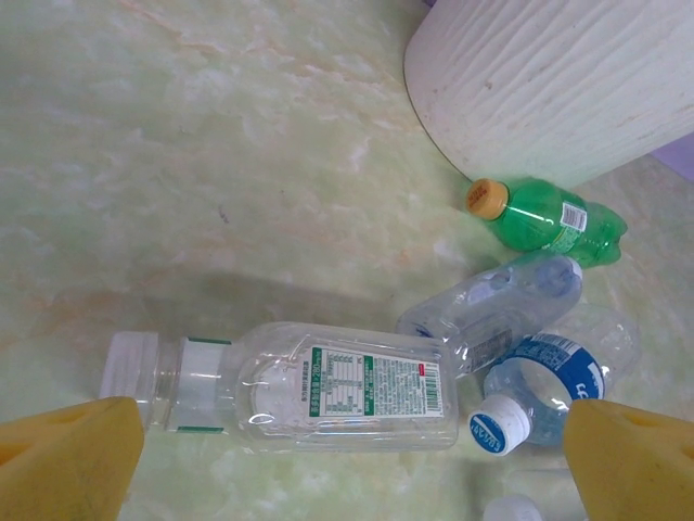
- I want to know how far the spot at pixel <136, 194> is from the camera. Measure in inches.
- About 9.2 inches.
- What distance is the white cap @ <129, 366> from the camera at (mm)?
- Around 165 millimetres.
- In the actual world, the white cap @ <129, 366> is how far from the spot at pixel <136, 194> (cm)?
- It's about 10.9 centimetres.
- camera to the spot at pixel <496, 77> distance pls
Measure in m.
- Estimated at 0.315 metres.
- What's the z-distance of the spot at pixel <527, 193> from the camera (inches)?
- 13.3 inches from the camera.
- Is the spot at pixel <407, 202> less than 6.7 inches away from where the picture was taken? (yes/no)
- no
